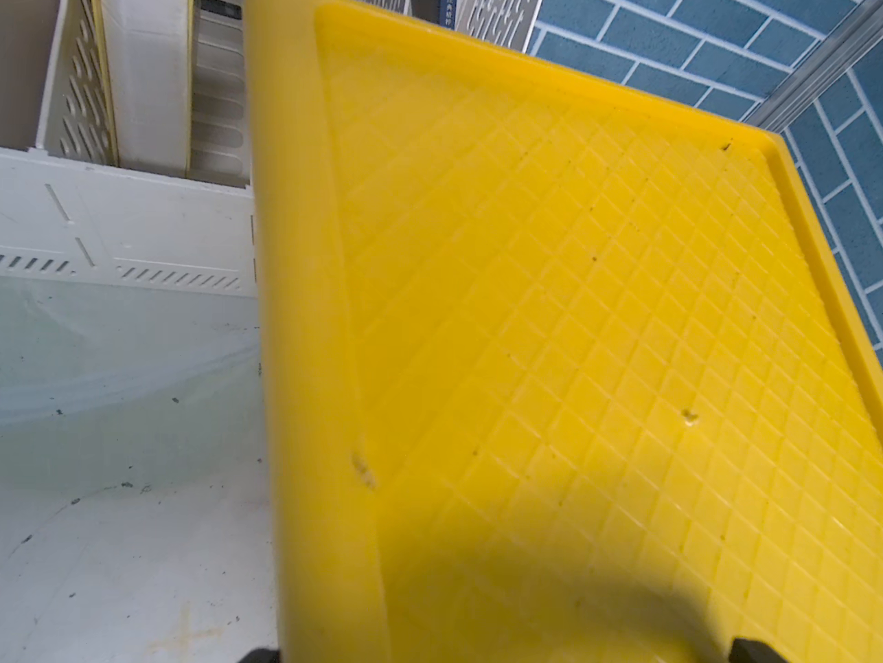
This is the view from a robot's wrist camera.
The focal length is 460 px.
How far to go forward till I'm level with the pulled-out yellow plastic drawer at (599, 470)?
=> 0.017 m
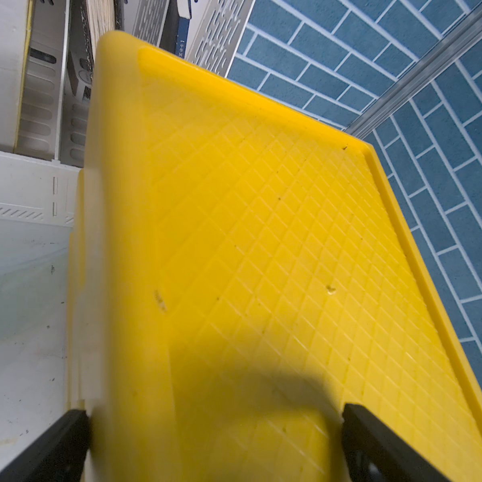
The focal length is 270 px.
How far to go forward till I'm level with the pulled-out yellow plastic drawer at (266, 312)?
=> 0.012 m
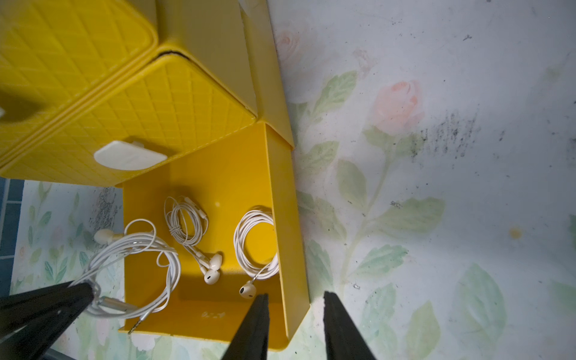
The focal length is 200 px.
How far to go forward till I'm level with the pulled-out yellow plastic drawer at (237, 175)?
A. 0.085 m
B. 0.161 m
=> B.
